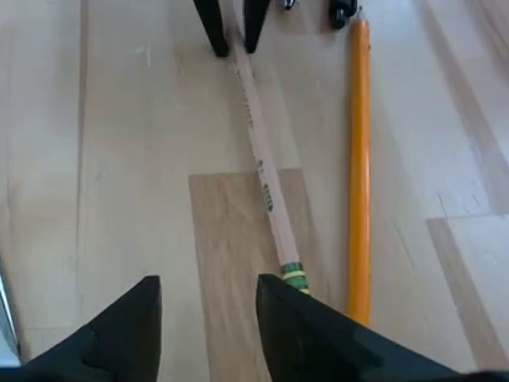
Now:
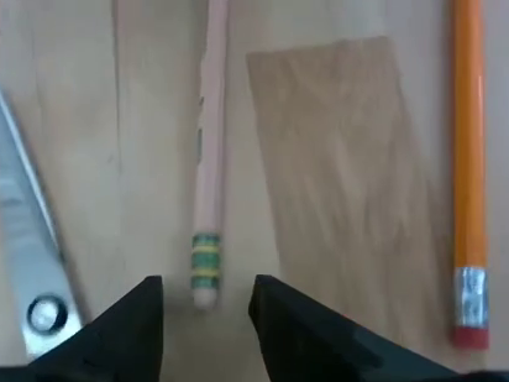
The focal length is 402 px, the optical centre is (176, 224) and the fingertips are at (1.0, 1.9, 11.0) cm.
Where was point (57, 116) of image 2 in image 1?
[23, 218]
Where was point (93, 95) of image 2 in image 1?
[57, 201]
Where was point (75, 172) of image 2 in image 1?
[36, 269]
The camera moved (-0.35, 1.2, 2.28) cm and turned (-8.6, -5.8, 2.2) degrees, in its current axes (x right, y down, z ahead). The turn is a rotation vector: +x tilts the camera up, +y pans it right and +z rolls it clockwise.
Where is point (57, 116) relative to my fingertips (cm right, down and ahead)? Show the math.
In image 1: (23, 218)
Lens distortion: small
With the camera's turn undone = (23, 218) rotated by (8.6, 5.8, -2.2) degrees = (65, 163)
Parallax in y = 163 - 116 = 47 px
Pixels from centre = 163 - 224 = -61 px
Depth = (focal length * move down - pixels from centre * move ahead) / parallax = (402 * 1.2 - (-61) * 2.28) / 47 = (482.4 - (-139.08)) / 47 = 621.48 / 47 = 13.2 cm
Right of the camera = (x - centre x) * depth / focal length = (57 - 176) * 13.2 / 402 = -3.9 cm
Down from the camera = (y - centre y) * depth / focal length = (116 - 224) * 13.2 / 402 = -3.5 cm
Offset = (right, down, depth) - fingertips = (-3.9, -3.5, 13.2) - (1.0, 1.9, 11.0) = (-4.9, -5.4, 2.2) cm
Would closing now pinch that exact spot? no
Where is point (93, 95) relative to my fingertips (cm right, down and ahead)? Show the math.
In image 1: (57, 201)
Lens distortion: small
With the camera's turn undone = (57, 201) rotated by (8.6, 5.8, -2.2) degrees = (96, 145)
Parallax in y = 145 - 95 = 50 px
Pixels from centre = 145 - 224 = -79 px
Depth = (focal length * move down - pixels from centre * move ahead) / parallax = (402 * 1.2 - (-79) * 2.28) / 50 = (482.4 - (-180.12)) / 50 = 662.52 / 50 = 13.3 cm
Right of the camera = (x - centre x) * depth / focal length = (93 - 176) * 13.3 / 402 = -2.7 cm
Down from the camera = (y - centre y) * depth / focal length = (95 - 224) * 13.3 / 402 = -4.3 cm
Offset = (right, down, depth) - fingertips = (-2.7, -4.3, 13.3) - (1.0, 1.9, 11.0) = (-3.7, -6.2, 2.3) cm
Would closing now pinch that exact spot? no
